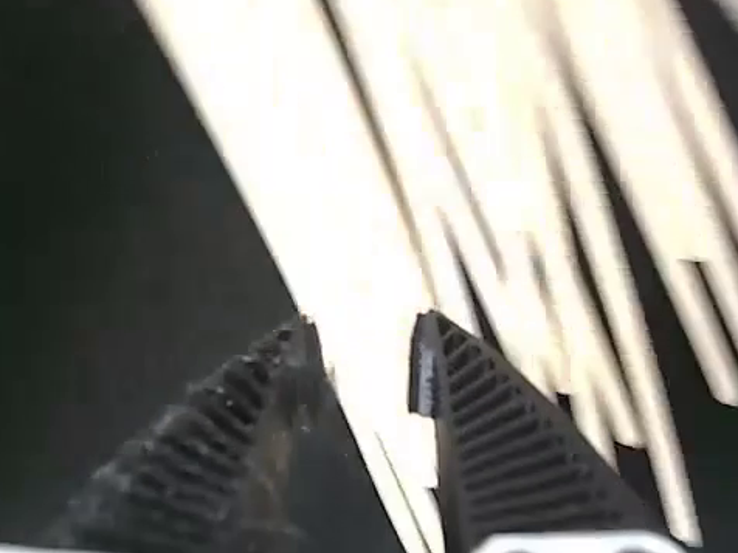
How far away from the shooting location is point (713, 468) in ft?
0.697

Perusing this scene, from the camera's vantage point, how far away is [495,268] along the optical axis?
191mm

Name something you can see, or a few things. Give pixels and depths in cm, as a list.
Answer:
- chopsticks [388, 147]: 18.1 cm

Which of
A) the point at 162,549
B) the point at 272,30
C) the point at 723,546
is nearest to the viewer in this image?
the point at 162,549

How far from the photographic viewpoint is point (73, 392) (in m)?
0.186

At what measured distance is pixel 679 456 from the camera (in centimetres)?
21.0

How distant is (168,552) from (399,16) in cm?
13.8

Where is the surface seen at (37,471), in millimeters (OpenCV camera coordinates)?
(-88, 52, 189)

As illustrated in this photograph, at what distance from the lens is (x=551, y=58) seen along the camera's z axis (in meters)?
0.182

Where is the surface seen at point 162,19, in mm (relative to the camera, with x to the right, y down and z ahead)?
(-50, -63, 169)

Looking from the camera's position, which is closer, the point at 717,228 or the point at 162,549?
the point at 162,549

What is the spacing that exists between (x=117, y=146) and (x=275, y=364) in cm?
8.8

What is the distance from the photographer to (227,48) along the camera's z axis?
172mm

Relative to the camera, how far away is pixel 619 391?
203mm

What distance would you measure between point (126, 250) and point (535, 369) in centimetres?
11.4

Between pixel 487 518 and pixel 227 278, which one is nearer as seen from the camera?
pixel 487 518

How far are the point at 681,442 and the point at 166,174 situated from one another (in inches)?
6.45

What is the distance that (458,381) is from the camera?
0.113 meters
